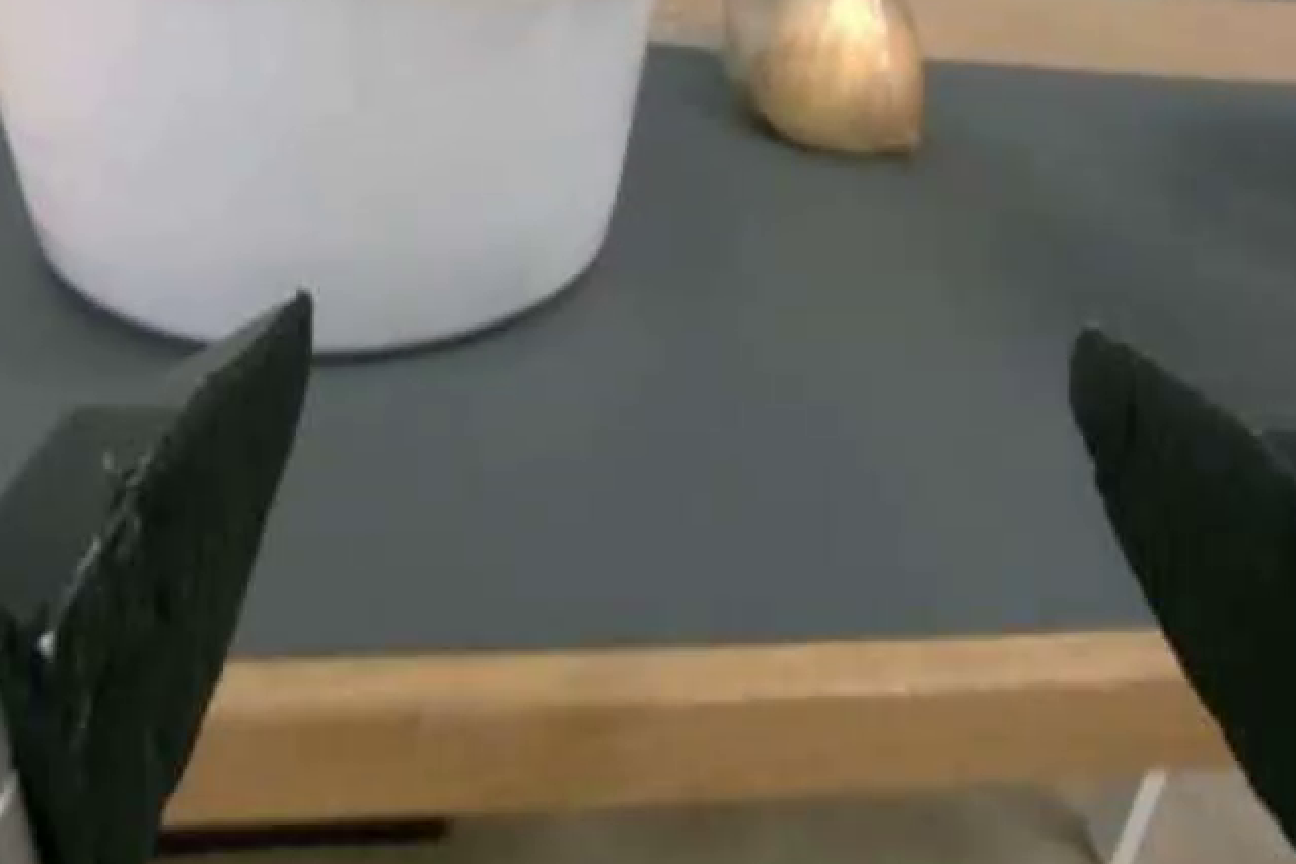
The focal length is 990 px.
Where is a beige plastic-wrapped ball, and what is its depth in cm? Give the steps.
Pixel: (832, 78)
Edges: (731, 53), (919, 53)
Span in the image = 919 - 731 = 188 px
Actual span ~ 8.4 cm
Depth = focal length * actual span / span in the image = 990 * 8.4 / 188 = 44.2 cm
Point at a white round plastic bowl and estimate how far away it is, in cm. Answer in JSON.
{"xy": [319, 43], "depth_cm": 23.5}
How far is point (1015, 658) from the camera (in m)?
0.22
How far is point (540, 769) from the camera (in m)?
0.20
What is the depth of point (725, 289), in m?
0.34
